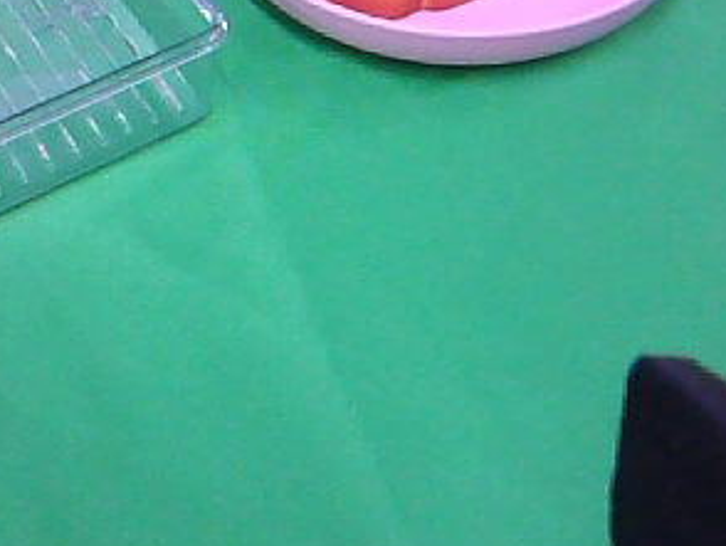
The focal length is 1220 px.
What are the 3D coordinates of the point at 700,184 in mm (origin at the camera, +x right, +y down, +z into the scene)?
(121, -33, 460)

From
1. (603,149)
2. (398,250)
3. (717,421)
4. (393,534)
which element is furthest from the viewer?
(603,149)

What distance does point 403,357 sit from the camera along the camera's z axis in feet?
1.349

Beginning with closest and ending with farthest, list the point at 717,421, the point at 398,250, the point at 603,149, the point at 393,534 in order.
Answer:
the point at 717,421
the point at 393,534
the point at 398,250
the point at 603,149

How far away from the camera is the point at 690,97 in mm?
484

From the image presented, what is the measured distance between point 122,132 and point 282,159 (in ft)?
0.200

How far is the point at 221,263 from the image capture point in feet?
1.396

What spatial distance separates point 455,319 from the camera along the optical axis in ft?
1.379

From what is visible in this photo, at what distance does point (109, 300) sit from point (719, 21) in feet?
0.895

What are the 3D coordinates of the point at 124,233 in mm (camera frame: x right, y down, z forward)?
(-85, -14, 430)

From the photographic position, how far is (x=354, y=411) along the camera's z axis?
0.399 metres

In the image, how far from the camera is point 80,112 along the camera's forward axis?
0.416 metres

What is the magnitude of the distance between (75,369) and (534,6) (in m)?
0.238

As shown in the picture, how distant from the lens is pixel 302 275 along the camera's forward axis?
1.397 feet

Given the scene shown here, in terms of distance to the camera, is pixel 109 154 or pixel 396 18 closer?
pixel 109 154

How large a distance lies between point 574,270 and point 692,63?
0.116 m

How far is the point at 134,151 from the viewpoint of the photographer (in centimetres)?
45.0

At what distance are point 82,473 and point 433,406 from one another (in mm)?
113

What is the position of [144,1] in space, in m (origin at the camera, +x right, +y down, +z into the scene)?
(-0.086, -0.107, 0.470)

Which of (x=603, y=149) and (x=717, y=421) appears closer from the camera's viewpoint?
(x=717, y=421)

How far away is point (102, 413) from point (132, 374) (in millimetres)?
16

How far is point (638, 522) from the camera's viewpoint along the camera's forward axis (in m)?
0.123

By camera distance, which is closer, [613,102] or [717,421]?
[717,421]
